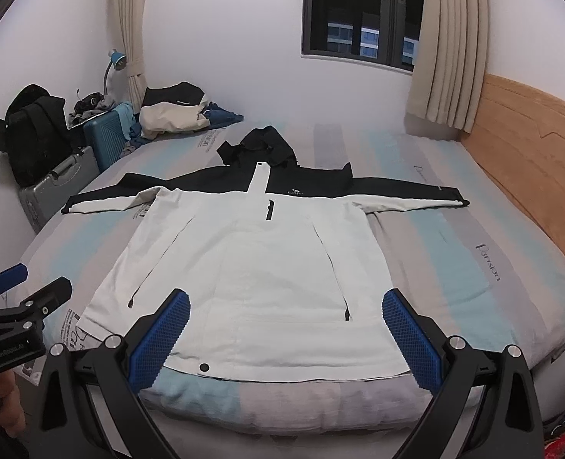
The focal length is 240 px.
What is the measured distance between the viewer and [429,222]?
0.60m

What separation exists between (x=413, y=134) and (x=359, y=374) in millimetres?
1362

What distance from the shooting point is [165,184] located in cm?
70.5

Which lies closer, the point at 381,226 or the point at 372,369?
the point at 372,369

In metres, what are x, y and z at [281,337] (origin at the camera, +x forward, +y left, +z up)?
(0.343, 0.002, -0.167)

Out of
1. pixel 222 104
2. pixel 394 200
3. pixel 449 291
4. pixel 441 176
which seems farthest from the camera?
pixel 222 104

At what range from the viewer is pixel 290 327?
35.6 centimetres

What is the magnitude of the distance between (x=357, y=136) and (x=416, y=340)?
46.55 inches

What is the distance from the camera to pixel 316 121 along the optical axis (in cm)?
122.3

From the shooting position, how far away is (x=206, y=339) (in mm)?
331

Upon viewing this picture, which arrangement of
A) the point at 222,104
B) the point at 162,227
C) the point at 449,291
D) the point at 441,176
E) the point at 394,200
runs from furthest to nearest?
the point at 222,104, the point at 441,176, the point at 394,200, the point at 162,227, the point at 449,291

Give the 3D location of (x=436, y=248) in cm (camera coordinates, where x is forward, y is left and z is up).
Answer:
(50.6, -38.8, -4.9)

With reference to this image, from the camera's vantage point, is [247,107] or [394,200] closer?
[394,200]

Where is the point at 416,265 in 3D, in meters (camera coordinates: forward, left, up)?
(0.463, -0.296, -0.081)

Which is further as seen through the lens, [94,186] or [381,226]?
[94,186]

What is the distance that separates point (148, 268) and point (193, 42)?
123.9 cm

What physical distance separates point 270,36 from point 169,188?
0.95 m

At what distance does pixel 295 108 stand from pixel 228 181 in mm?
721

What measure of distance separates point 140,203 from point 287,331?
588mm

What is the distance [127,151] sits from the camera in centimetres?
104.4

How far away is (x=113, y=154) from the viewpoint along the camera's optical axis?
985 millimetres

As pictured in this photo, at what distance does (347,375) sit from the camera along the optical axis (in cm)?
29.0

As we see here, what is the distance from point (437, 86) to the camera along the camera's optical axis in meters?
0.88
